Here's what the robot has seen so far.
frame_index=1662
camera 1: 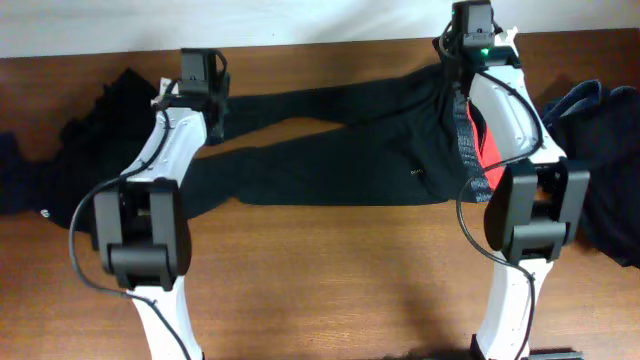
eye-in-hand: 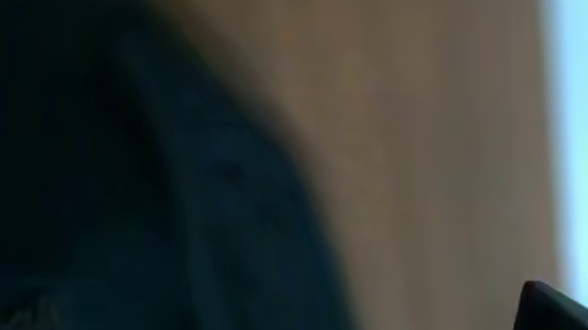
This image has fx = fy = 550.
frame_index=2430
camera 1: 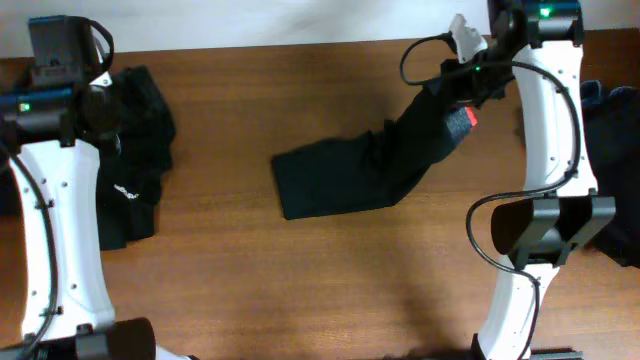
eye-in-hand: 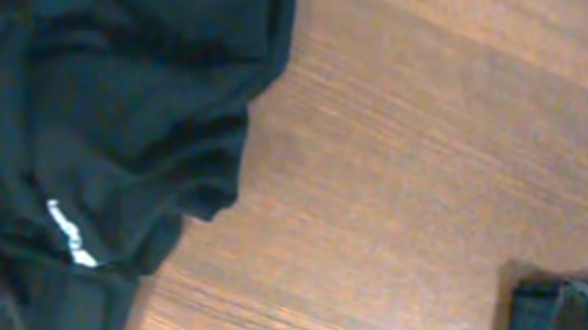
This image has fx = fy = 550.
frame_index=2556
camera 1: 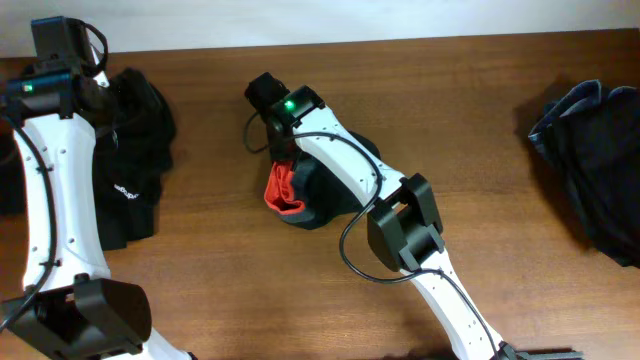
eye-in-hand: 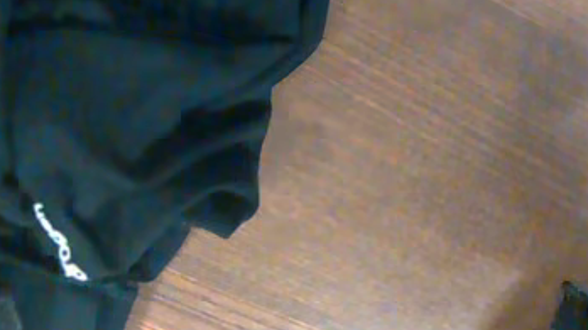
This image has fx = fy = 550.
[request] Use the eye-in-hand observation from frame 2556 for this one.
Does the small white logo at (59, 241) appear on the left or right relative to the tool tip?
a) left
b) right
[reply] a
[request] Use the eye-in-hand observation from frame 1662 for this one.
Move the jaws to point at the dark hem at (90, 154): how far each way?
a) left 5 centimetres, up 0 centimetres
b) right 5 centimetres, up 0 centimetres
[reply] a
